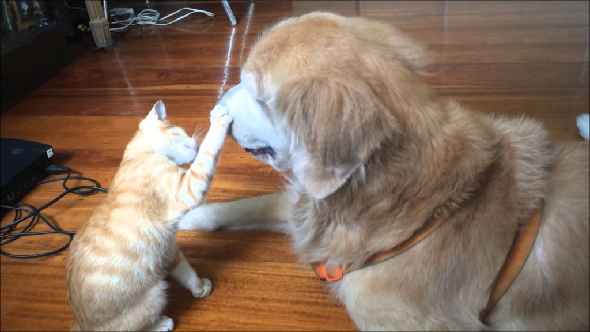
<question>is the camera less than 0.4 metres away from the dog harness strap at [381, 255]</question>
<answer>Nope.</answer>
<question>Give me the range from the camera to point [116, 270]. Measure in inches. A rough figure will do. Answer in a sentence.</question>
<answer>The camera sees point [116, 270] at a depth of 35 inches.</answer>
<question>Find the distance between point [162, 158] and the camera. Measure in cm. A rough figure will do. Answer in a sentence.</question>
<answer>In this image, the depth of point [162, 158] is roughly 98 centimetres.</answer>
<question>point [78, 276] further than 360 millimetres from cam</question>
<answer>Yep.</answer>
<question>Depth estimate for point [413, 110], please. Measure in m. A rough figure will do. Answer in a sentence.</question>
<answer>The distance from the camera to point [413, 110] is 0.76 metres.</answer>
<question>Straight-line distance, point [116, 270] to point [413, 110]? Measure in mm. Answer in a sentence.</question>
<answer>A string stretched from point [116, 270] to point [413, 110] would measure 461 millimetres.</answer>
